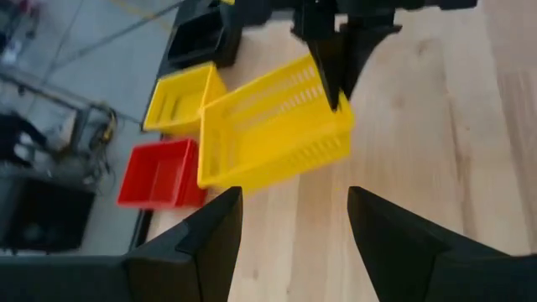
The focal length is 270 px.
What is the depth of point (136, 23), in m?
3.165
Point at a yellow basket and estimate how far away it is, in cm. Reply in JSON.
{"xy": [274, 133], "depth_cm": 31.4}
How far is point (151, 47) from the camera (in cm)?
272.9
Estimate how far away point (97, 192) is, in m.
2.321
